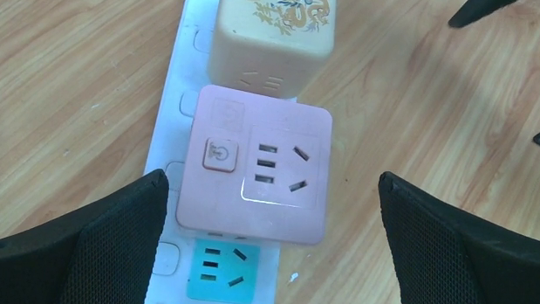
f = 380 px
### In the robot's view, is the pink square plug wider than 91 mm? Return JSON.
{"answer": false}

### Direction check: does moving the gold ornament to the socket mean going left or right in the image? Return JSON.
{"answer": "left"}

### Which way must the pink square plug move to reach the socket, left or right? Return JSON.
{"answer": "left"}

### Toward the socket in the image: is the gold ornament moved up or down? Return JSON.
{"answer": "down"}

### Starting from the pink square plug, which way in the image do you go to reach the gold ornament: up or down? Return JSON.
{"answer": "up"}

